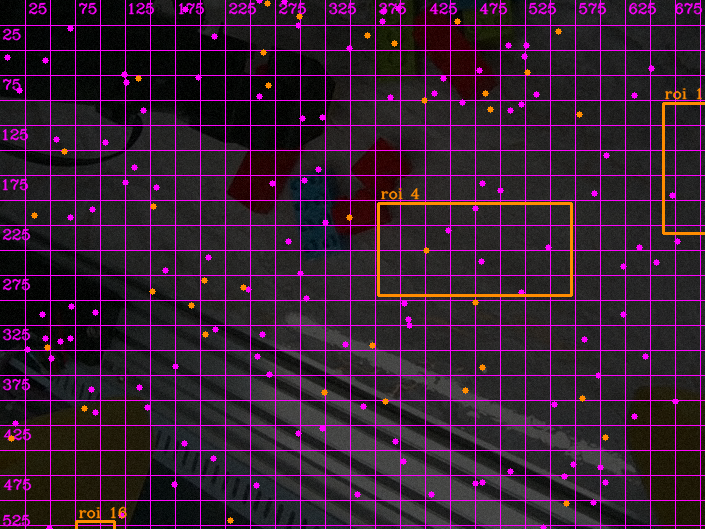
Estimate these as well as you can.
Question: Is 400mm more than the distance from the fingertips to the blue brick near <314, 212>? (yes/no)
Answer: Yes

